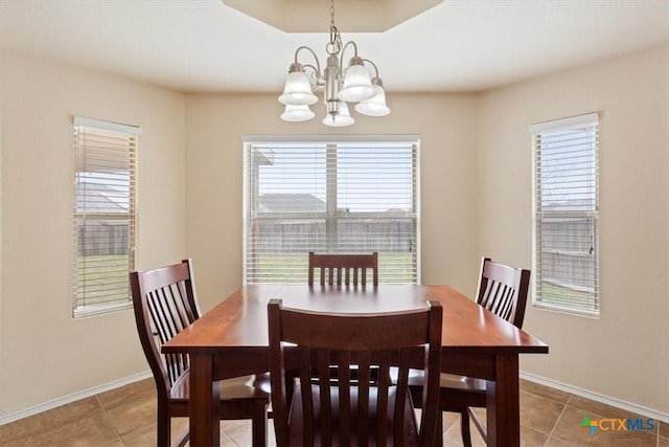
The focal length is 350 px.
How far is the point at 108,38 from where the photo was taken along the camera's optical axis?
2.11 metres

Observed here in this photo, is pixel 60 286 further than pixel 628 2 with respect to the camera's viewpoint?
Yes

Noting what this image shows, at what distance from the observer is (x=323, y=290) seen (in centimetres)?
200

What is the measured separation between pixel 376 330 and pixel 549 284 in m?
2.43

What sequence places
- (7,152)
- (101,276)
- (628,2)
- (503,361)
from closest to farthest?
(503,361) < (628,2) < (7,152) < (101,276)

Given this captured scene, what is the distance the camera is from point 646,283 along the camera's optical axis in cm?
224

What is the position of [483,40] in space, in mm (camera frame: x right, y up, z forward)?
(912, 1120, 2145)

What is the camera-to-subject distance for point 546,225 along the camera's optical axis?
271 cm

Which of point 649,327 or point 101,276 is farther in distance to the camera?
point 101,276

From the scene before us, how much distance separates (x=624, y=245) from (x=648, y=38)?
1.28 metres

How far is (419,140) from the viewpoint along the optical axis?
3025 mm

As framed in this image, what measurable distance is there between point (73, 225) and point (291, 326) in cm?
238

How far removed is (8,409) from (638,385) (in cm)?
398

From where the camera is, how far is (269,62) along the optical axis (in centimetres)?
243

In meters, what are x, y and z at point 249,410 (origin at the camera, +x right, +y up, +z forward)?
(-0.34, -0.74, 1.39)

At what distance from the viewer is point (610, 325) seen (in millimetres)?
2363

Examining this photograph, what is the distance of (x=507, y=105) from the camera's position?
287 cm

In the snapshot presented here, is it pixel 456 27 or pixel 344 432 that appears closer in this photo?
pixel 344 432

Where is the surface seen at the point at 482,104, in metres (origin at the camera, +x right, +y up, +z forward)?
(1.27, 1.02, 3.00)

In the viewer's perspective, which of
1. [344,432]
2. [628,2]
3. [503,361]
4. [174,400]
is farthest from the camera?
[628,2]

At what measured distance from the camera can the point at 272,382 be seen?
0.91m

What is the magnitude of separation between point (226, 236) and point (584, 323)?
2827 mm

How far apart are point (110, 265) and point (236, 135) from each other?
4.68 ft
